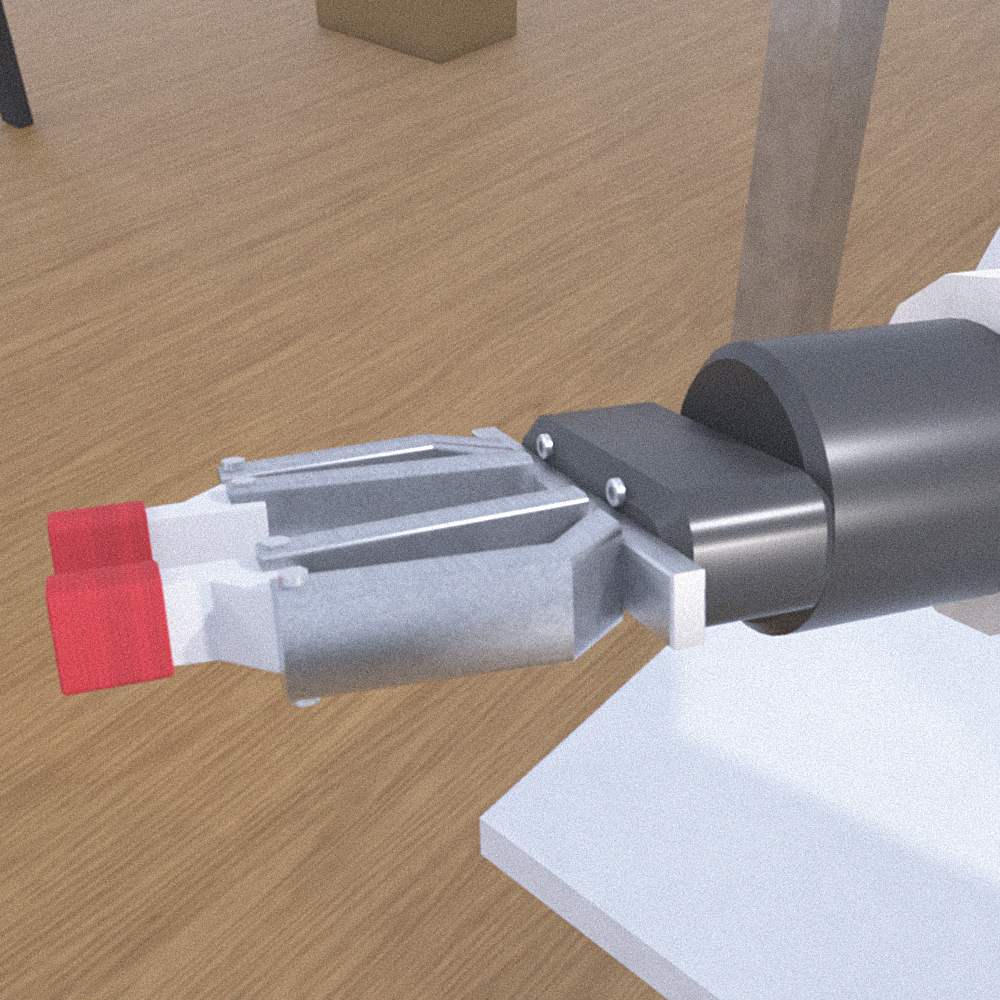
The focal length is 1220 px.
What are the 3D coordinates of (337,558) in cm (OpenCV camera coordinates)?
(-2.6, 0.9, 19.3)

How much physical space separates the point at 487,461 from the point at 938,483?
0.083m

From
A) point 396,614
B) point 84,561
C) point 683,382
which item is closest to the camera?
point 396,614

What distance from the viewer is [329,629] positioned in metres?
0.178

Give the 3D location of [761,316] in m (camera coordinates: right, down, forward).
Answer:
(0.385, -0.270, 1.787)

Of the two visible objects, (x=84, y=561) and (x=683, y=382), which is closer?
(x=84, y=561)

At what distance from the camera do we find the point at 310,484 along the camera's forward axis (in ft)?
0.739

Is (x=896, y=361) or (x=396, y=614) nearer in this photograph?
(x=396, y=614)

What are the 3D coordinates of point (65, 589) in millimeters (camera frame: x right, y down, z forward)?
(-65, 13, 181)

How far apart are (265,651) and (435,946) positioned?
105.5 centimetres

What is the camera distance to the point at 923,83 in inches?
112.53

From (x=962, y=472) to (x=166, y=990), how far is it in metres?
1.092

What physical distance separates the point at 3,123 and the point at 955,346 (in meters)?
2.908

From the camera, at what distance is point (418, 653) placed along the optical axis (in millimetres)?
182

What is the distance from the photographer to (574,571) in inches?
7.26

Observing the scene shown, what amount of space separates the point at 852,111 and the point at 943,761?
4.229 ft

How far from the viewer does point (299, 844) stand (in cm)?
125.1

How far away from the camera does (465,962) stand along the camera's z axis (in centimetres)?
114.7

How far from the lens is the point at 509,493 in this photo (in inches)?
9.24

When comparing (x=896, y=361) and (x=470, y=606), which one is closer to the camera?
(x=470, y=606)

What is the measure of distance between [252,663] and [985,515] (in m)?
0.135

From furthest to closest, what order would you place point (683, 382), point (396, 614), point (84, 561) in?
point (683, 382)
point (84, 561)
point (396, 614)

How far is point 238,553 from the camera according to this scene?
0.224 m
